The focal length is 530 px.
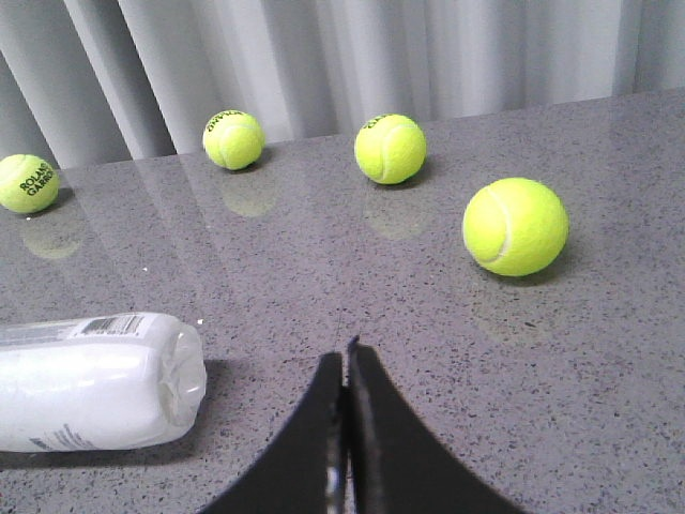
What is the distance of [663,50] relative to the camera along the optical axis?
58.7 centimetres

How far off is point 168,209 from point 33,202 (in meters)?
0.168

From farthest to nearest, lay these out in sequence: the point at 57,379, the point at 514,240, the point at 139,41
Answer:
the point at 139,41
the point at 514,240
the point at 57,379

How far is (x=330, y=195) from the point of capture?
52.4 cm

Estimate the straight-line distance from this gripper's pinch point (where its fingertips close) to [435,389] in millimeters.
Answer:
197

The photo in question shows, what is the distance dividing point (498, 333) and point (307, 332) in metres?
0.125

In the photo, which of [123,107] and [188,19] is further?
[123,107]

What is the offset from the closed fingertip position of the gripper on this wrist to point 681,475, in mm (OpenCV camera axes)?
(149, 71, 118)

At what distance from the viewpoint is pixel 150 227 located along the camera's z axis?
53.8 centimetres

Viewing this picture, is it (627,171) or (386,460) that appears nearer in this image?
(386,460)

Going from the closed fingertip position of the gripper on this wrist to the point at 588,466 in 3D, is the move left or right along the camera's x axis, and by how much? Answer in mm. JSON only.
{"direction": "right", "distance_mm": 113}

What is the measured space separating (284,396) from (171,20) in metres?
0.502

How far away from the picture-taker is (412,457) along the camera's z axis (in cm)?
7.3

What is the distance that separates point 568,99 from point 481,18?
0.144 metres

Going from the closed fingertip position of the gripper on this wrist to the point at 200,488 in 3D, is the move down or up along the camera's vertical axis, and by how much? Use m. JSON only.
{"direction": "down", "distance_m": 0.095}

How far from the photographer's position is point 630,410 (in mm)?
266

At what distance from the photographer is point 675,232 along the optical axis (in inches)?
14.76

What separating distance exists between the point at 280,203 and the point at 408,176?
0.130 m

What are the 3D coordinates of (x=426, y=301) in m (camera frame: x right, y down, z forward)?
(0.060, 0.039, 0.363)

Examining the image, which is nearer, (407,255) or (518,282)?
(518,282)

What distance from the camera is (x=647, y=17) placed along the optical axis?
0.576 metres

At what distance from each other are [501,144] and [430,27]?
17.1 cm

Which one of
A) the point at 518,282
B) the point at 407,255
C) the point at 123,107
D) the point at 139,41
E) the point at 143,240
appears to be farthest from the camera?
the point at 123,107

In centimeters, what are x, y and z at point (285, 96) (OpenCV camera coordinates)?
(-6.6, -18.1, 64.6)

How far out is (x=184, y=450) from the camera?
299mm

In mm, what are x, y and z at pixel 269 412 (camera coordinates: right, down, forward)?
(-41, 98, 309)

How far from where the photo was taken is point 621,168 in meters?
0.461
